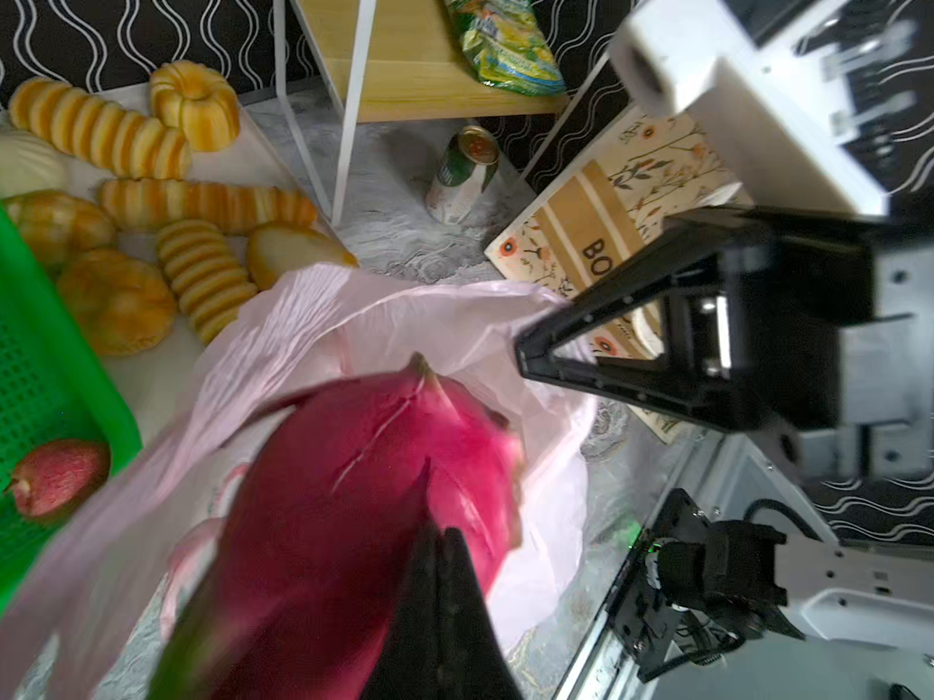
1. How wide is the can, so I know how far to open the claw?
About 62 millimeters
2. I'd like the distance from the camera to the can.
About 453 millimeters
